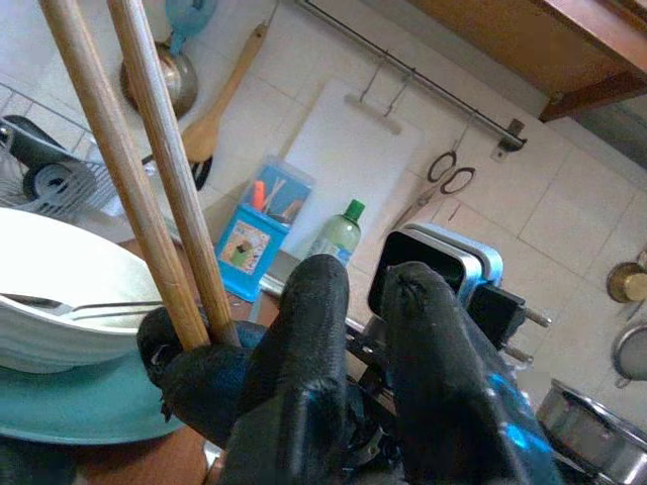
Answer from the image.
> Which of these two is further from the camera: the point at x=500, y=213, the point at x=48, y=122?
The point at x=500, y=213.
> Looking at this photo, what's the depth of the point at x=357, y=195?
808 millimeters.
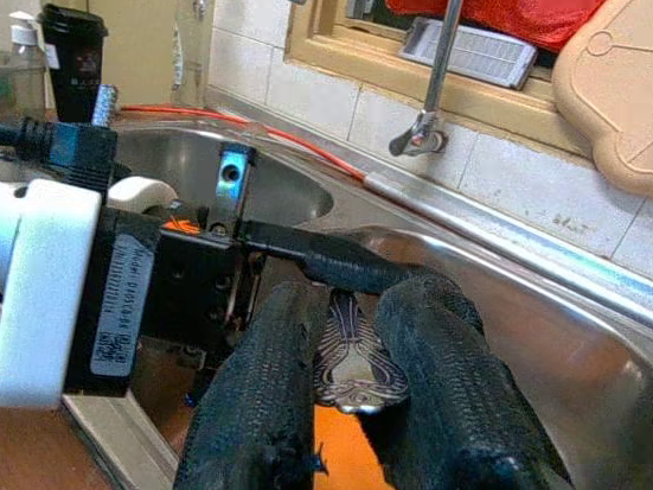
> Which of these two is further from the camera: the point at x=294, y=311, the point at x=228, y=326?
The point at x=228, y=326.
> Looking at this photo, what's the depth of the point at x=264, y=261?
158 millimeters.
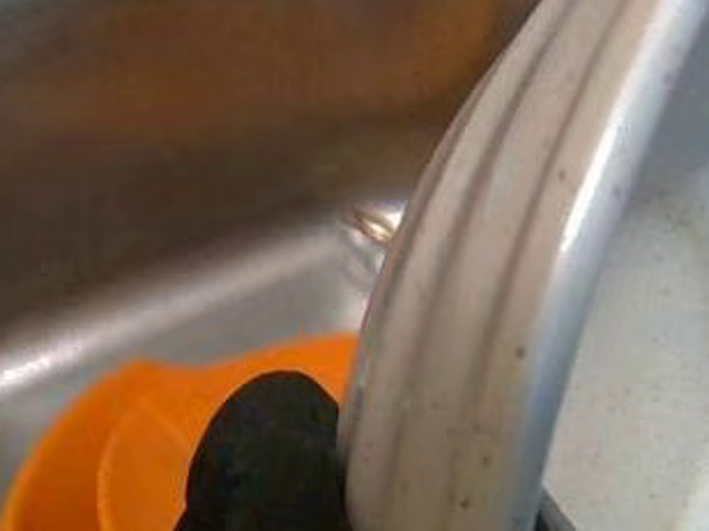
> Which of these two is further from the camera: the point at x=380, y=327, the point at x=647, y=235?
The point at x=647, y=235.
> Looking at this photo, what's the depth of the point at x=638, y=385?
138 millimeters.
